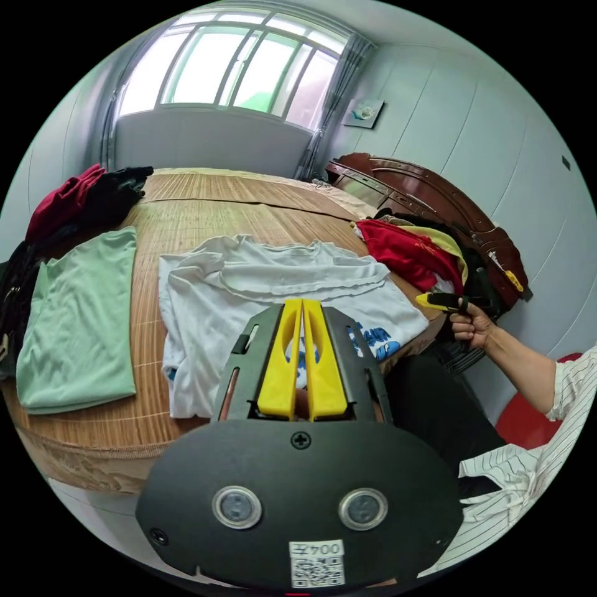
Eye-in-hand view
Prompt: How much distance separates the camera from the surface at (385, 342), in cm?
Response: 36.4

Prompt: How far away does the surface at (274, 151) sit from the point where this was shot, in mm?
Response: 1903

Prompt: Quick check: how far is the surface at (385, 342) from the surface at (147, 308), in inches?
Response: 19.4

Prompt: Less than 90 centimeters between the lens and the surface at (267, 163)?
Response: nope

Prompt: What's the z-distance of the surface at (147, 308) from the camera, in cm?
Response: 25.2

